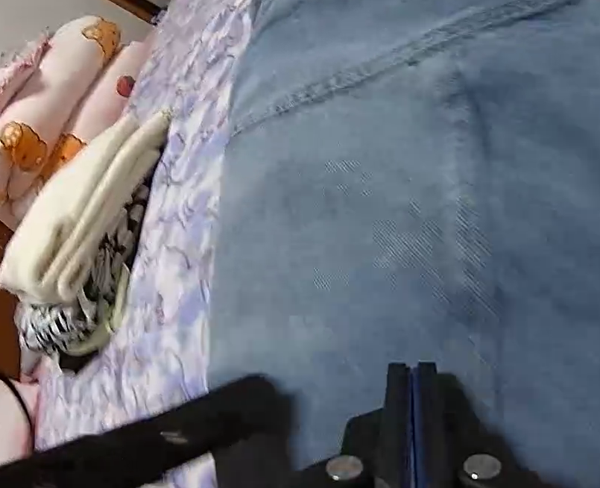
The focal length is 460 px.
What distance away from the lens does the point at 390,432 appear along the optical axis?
89 mm

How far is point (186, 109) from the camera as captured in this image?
565 millimetres

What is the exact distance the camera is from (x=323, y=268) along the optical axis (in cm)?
16.2

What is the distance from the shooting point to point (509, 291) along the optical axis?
0.385ft

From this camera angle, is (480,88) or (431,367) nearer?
(431,367)

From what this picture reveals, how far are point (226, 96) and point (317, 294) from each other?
1.147ft

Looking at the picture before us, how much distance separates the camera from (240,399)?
0.470 feet

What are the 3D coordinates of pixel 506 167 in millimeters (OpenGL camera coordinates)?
(63, 24, -129)

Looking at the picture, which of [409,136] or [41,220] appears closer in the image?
[409,136]

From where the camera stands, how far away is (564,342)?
0.338ft

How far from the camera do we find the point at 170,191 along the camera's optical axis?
0.486 metres

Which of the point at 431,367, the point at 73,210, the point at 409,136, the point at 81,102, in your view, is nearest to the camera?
the point at 431,367

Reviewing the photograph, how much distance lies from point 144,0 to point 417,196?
262.4 cm

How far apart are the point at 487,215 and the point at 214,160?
0.309m

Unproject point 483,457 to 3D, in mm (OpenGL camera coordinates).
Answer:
(33, -41, -74)

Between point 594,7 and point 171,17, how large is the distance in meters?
1.480

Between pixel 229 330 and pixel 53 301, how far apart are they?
409 millimetres

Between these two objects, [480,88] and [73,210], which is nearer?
[480,88]

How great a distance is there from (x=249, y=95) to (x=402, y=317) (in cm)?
15.5

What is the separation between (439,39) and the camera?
0.162m

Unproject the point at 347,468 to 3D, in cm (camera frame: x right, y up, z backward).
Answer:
(0.7, -4.2, -7.8)

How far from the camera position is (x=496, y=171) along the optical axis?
13.1cm

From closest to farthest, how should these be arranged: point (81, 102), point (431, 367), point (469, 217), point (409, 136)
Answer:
point (431, 367)
point (469, 217)
point (409, 136)
point (81, 102)
